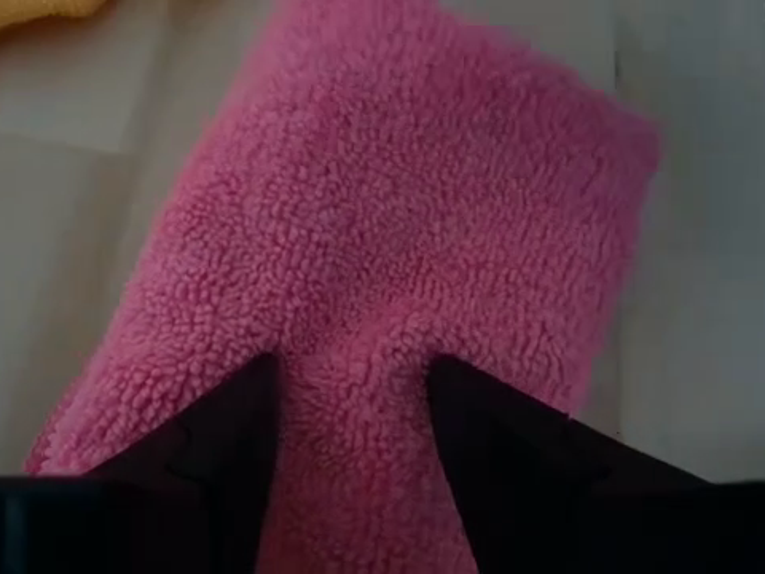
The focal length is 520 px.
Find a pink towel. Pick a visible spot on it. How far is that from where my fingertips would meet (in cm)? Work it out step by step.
Where the fingertips would meet: pixel (362, 381), depth ≈ 11.0 cm
Pink towel: pixel (397, 225), depth ≈ 11.3 cm
Forward = object depth - fingertip depth = 11.3 - 11.0 = 0.3 cm
Right of the fingertips ≈ 0.8 cm
Down from the fingertips ≈ -3.3 cm
Straight-line distance = √(forward² + right² + down²) = √(0.3² + 0.8² + (-3.3)²) = 3.4 cm
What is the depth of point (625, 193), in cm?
12.4
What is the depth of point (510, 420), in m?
0.074
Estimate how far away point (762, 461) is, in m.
0.135
